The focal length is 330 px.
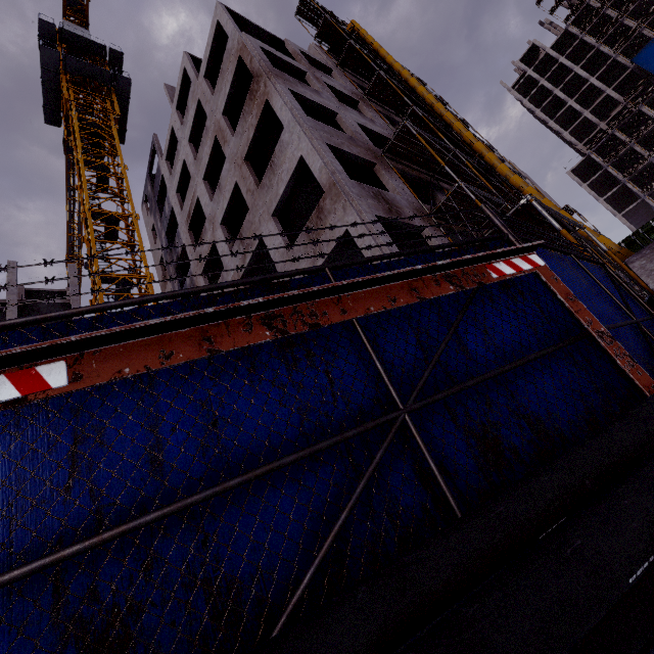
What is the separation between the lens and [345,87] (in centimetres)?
2030

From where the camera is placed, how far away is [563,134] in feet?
209

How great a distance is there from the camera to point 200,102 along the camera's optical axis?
792 inches

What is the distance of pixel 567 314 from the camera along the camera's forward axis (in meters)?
2.82

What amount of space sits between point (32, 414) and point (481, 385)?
8.24ft

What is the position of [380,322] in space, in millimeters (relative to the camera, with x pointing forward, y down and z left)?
(2297, -32, -377)

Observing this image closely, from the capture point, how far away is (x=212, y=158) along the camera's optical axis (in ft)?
63.0

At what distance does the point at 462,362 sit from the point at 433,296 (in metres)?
0.57

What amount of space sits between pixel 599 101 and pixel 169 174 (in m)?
76.6

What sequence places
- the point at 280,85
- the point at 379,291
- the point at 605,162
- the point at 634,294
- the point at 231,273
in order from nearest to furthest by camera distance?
1. the point at 379,291
2. the point at 634,294
3. the point at 280,85
4. the point at 231,273
5. the point at 605,162

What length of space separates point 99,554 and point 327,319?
1.40m

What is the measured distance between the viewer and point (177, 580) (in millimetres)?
1310

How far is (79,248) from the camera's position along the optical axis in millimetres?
50469

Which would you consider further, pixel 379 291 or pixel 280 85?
pixel 280 85

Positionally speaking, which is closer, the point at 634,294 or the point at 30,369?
the point at 30,369

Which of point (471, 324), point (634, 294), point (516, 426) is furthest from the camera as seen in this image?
point (634, 294)

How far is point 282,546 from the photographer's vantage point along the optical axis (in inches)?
57.1

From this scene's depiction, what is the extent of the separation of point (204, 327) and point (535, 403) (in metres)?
2.18

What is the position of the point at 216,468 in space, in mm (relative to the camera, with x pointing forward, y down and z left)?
(1579, 683, 535)

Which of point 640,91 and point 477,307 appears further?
point 640,91

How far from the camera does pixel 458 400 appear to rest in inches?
82.7

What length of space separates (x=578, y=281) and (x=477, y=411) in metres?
2.87

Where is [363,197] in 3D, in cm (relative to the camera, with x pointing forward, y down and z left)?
(1090, -431, -121)
